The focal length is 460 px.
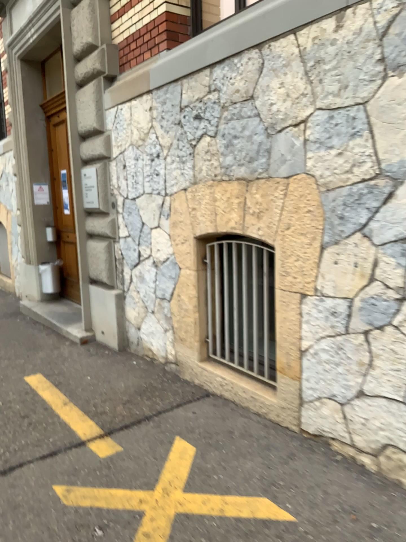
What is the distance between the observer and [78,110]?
4871 mm

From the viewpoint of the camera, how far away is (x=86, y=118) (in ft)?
15.8

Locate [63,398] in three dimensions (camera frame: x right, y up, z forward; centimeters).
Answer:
(-107, -102, 351)

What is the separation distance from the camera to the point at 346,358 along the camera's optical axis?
7.86 feet

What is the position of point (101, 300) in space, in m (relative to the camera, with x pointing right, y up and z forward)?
(-1.05, -0.37, 4.75)

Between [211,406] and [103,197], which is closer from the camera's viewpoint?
[211,406]

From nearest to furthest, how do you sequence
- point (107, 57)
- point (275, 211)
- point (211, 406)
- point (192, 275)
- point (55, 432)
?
point (275, 211) < point (55, 432) < point (211, 406) < point (192, 275) < point (107, 57)

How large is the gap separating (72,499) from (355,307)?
5.64ft

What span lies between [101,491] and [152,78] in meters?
2.88

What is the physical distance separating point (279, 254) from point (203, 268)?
0.92m

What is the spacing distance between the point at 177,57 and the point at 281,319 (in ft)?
6.68

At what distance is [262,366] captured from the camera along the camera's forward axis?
11.5ft

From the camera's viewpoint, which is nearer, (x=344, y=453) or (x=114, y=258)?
(x=344, y=453)

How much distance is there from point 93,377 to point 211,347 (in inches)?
45.1

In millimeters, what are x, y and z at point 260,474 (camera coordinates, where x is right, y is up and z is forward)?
(306, -1102, 2402)

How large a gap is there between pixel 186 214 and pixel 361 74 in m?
1.68

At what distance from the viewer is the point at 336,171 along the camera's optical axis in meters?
2.32

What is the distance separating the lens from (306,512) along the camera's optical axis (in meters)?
2.10

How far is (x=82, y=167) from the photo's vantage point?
4.96m

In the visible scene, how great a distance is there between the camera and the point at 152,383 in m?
3.78

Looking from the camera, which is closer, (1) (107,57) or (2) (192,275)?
(2) (192,275)

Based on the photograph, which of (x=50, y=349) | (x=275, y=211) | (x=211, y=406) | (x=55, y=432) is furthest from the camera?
(x=50, y=349)

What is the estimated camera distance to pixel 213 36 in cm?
302
